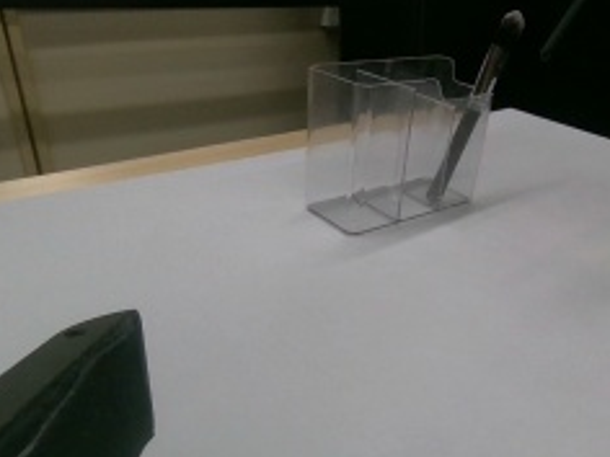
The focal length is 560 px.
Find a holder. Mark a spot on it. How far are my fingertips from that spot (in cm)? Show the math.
Where the fingertips would meet: at (402, 332), depth ≈ 11.4 cm
Holder: at (396, 120), depth ≈ 35.5 cm
Ahead = object depth - fingertip depth = 35.5 - 11.4 = 24.1 cm
Right of the fingertips ≈ 1.7 cm
Down from the fingertips ≈ -11.9 cm
Distance = √(ahead² + right² + down²) = √(24.1² + 1.7² + (-11.9)²) = 26.9 cm
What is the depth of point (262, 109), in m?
1.769
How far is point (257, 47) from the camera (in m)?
1.660
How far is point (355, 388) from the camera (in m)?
0.254
